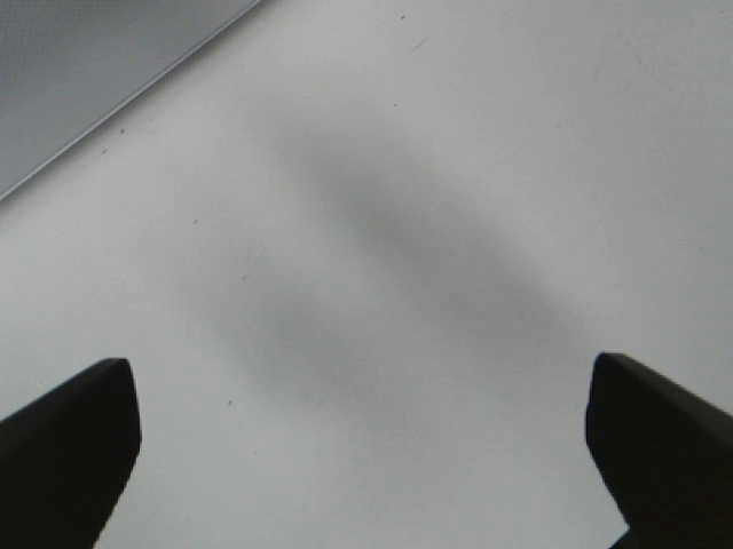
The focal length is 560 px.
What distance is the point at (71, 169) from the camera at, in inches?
12.1 in.
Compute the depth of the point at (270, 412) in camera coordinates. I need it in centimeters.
28.3 cm.
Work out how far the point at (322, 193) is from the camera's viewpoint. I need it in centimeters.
30.0 cm.
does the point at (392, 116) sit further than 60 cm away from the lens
No.
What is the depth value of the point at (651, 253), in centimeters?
30.4 cm.
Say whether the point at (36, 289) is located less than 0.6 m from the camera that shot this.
Yes.
